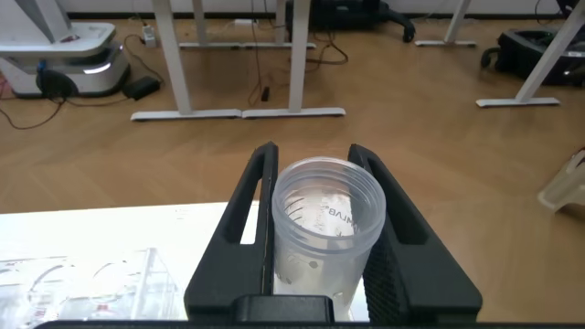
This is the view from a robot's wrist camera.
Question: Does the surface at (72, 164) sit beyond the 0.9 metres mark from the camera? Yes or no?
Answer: Yes

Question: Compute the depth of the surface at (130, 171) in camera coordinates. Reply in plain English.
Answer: It's 1.34 metres away.

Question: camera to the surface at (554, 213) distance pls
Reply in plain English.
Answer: About 1.26 metres.

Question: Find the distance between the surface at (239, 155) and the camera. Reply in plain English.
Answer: Somewhere near 1.44 metres.

